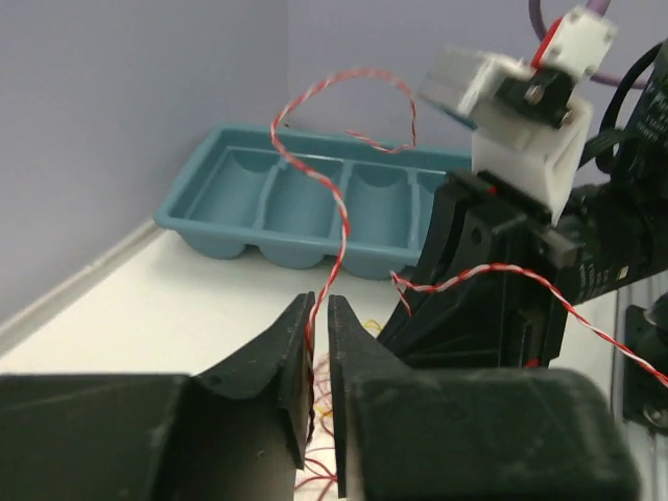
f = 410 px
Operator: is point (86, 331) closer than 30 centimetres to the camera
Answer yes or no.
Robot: No
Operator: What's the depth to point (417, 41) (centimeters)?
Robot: About 73.5 centimetres
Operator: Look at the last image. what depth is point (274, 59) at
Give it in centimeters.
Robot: About 84.0 centimetres
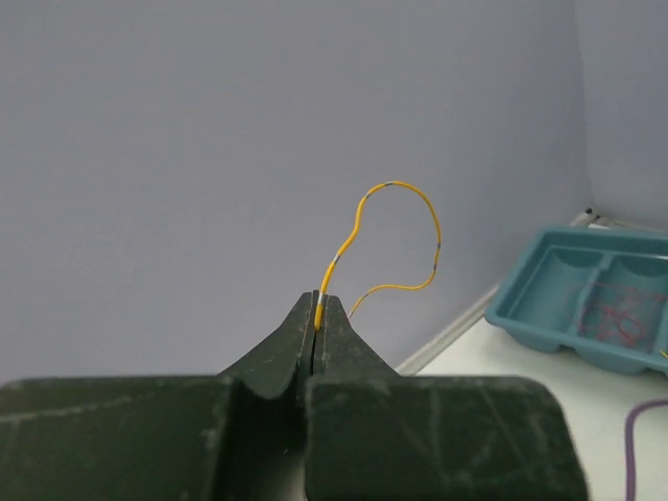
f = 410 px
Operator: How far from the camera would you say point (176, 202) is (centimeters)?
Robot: About 52.1 centimetres
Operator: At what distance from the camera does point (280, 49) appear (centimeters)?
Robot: About 52.4 centimetres
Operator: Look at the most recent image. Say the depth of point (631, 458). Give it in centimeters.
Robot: About 56.4 centimetres
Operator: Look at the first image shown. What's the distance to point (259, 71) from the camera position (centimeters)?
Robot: About 81.5 centimetres
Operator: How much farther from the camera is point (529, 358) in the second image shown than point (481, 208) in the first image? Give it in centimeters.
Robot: 57.3 centimetres
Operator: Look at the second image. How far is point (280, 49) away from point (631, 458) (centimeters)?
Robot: About 73.3 centimetres
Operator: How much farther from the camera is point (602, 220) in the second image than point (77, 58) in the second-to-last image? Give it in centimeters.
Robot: 48.2 centimetres
